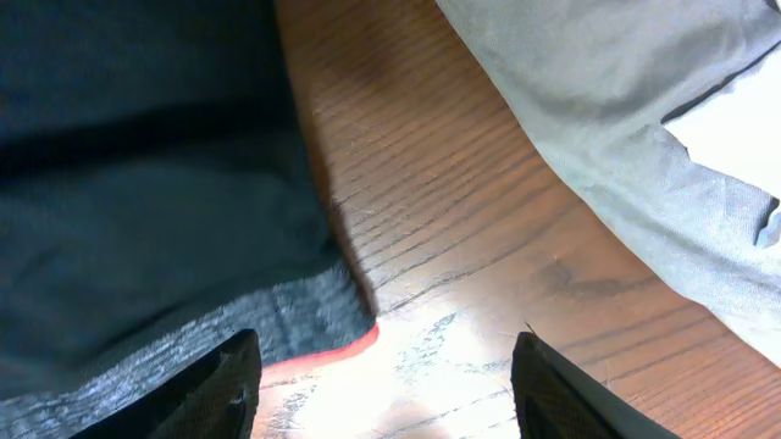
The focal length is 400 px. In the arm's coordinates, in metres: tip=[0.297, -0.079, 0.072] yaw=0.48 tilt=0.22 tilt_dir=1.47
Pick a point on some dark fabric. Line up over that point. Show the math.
Dark fabric: at (164, 221)
Spot straight below the gripper: (364, 250)
Error right in the picture ≈ -0.083 m
Error up in the picture ≈ 0.016 m
Picture right, in the arm's axes = (cos(yaw), sin(yaw)) = (cos(0.48), sin(0.48)) = (0.887, 0.462)
Picture up, in the arm's axes = (-sin(yaw), cos(yaw)) = (-0.462, 0.887)
Move = error right · picture right + error up · picture up = -0.083 · (0.887, 0.462) + 0.016 · (-0.462, 0.887) = (-0.081, -0.024) m
New position = tip + move = (0.297, -0.079) + (-0.081, -0.024) = (0.216, -0.103) m
Distance to move = √((-0.081)² + (-0.024)²) = 0.084 m
Lined up to begin with (within 0.02 m)? 0.084 ≥ 0.02, so no
